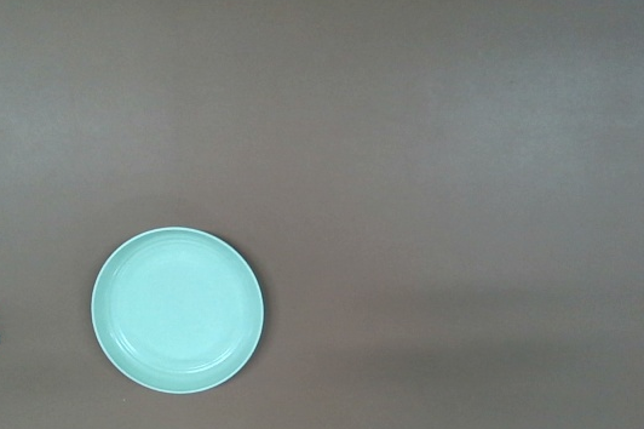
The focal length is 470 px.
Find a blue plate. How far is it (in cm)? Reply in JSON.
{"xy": [177, 297], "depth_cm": 55.9}
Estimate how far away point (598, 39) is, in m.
0.50
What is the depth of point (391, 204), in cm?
54.0
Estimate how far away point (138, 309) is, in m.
0.56
